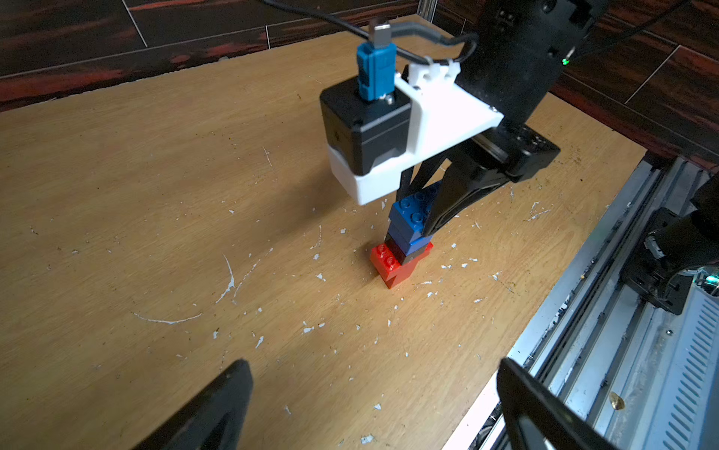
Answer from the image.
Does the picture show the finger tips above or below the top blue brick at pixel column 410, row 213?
The finger tips appear below the top blue brick at pixel column 410, row 213 in the picture.

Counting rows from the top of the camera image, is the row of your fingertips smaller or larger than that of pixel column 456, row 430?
The row number is smaller for the fingertips.

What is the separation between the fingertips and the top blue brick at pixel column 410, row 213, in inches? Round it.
Around 5 inches to the top blue brick at pixel column 410, row 213.

